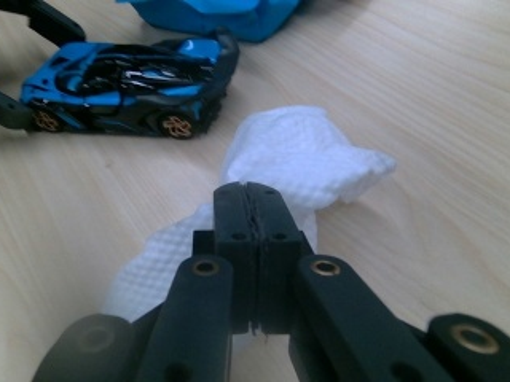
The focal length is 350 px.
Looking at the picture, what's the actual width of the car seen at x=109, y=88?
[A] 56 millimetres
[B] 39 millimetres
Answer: A
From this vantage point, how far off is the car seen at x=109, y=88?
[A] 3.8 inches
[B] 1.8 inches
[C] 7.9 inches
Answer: C
